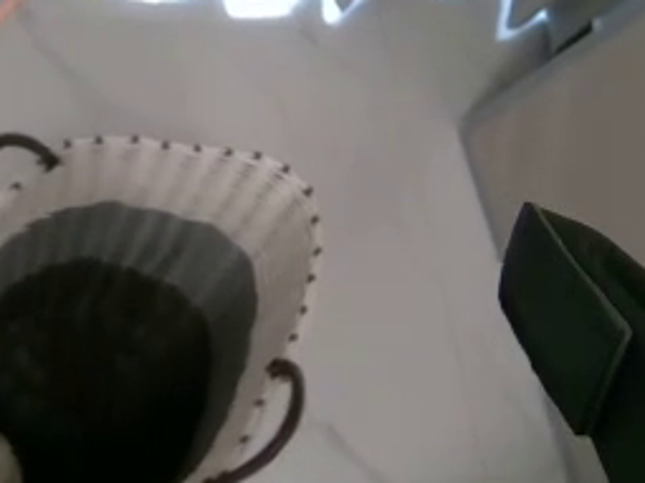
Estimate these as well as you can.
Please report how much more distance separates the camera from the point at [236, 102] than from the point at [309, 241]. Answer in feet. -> About 1.8 feet
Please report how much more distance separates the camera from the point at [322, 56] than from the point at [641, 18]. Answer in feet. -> About 0.8 feet
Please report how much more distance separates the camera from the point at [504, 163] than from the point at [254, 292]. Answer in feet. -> About 1.7 feet
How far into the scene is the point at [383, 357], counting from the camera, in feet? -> About 4.4 feet
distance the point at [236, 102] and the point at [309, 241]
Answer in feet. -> About 2.0 feet
